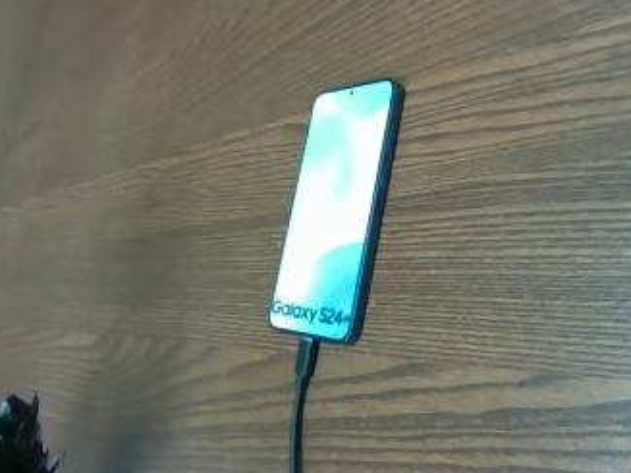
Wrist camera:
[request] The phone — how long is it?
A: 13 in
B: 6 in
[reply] B
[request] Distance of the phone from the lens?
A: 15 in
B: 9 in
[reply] A
